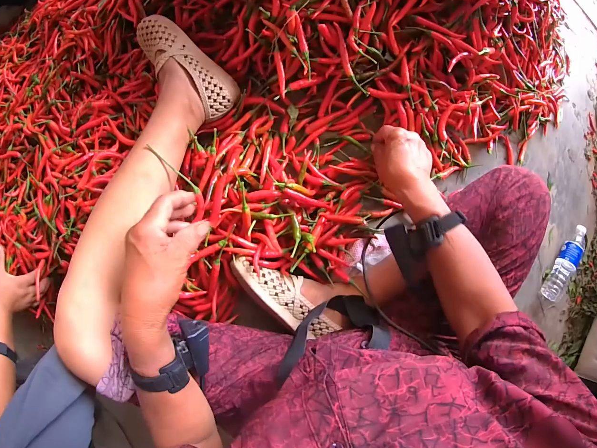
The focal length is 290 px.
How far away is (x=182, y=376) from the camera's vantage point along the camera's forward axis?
0.260m

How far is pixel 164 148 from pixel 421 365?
398 millimetres

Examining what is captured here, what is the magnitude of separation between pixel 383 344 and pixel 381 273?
0.147m

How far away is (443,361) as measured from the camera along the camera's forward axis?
21.6cm

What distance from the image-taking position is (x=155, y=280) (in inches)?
9.17

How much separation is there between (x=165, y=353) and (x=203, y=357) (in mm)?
68

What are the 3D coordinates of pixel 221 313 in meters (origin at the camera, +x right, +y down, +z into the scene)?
(-0.139, 0.158, 0.489)

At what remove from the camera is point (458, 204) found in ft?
1.232

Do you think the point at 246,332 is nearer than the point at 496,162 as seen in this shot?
Yes

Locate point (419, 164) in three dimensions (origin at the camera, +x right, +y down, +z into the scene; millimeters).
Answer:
(166, -82, 370)

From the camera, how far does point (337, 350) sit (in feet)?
0.930

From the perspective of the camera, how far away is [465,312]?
28.5 centimetres

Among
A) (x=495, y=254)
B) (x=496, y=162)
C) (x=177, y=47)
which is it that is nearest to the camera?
(x=495, y=254)

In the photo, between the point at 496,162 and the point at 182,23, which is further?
the point at 496,162

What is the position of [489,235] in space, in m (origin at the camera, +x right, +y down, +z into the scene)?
(0.259, 0.017, 0.338)

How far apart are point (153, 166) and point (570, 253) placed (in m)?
0.860

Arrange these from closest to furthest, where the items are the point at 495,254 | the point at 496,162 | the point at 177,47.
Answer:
the point at 495,254, the point at 177,47, the point at 496,162

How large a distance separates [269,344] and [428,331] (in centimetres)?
23.2

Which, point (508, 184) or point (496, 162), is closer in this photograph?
point (508, 184)

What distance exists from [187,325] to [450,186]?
488 mm

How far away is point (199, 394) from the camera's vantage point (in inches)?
12.03

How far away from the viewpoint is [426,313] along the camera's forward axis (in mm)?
380

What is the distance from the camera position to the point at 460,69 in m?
0.416
